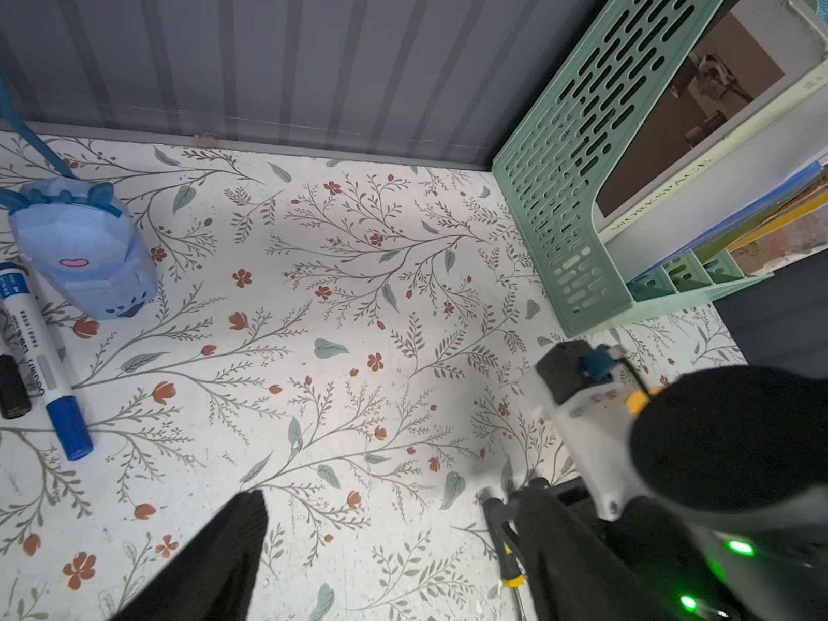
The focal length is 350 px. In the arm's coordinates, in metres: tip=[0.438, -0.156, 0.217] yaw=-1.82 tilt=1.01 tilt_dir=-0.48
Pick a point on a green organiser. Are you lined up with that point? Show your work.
Green organiser: pixel (558, 158)
Going straight down, the gripper lands at: (301, 511)
Offset right in the picture ~ 0.240 m
Offset up in the picture ~ 0.329 m
Picture right, in the arm's axes = (cos(yaw), sin(yaw)) = (cos(-1.82), sin(-1.82)) = (-0.247, -0.969)
Picture up, in the arm's axes = (-sin(yaw), cos(yaw)) = (0.969, -0.247)
Move = offset right * picture right + offset up * picture up = 0.240 * (-0.247, -0.969) + 0.329 * (0.969, -0.247) = (0.260, -0.314) m
New position = tip + move = (0.438, -0.156) + (0.260, -0.314) = (0.698, -0.470) m
Length of the move = sqrt(0.260**2 + (-0.314)**2) = 0.408 m
Lined up (within 0.02 m)? 0.408 >= 0.02, so no
